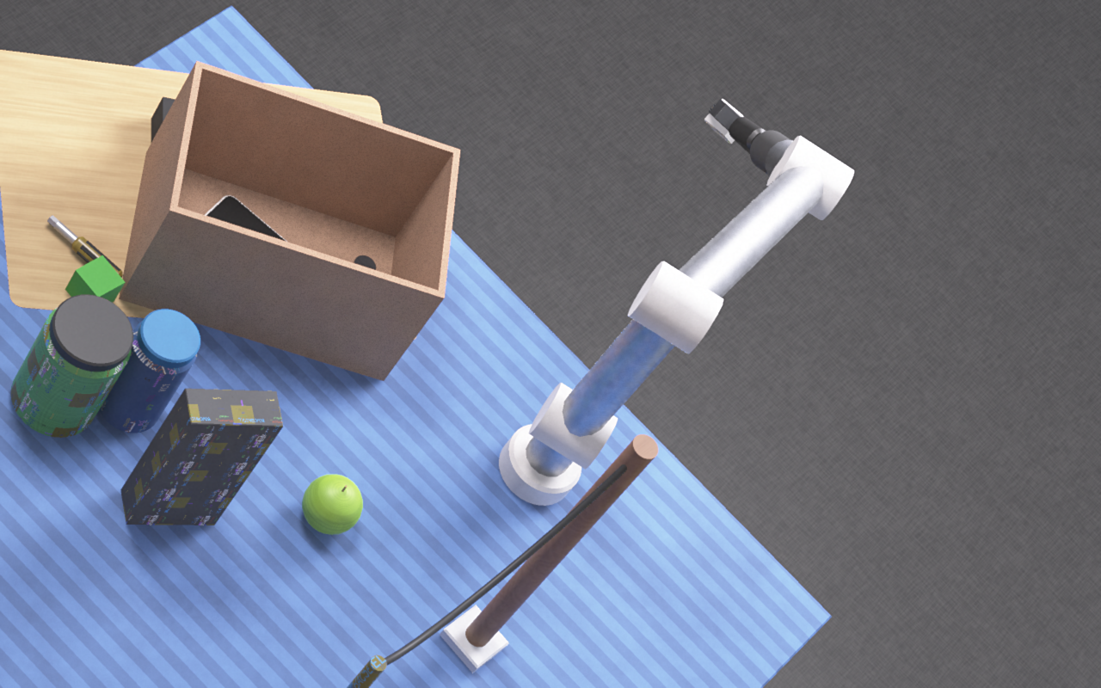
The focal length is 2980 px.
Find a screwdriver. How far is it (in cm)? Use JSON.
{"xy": [81, 244], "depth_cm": 311.4}
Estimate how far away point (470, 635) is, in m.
3.05
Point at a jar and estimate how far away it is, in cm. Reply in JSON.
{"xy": [72, 365], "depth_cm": 289.6}
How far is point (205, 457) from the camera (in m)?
2.89
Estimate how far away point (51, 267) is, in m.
3.10
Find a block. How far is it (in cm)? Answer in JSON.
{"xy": [95, 280], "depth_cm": 307.2}
